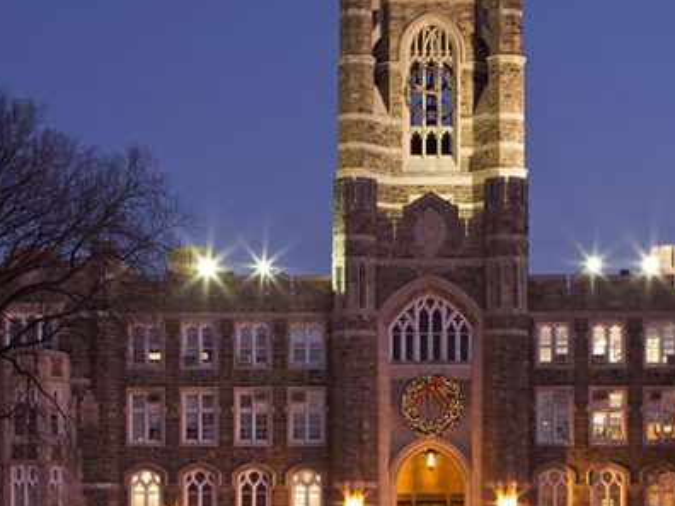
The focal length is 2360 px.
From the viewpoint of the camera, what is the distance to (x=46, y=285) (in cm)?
5451

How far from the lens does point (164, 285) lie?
79.8 meters

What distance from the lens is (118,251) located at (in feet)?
183

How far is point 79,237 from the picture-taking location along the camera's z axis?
55.6 m
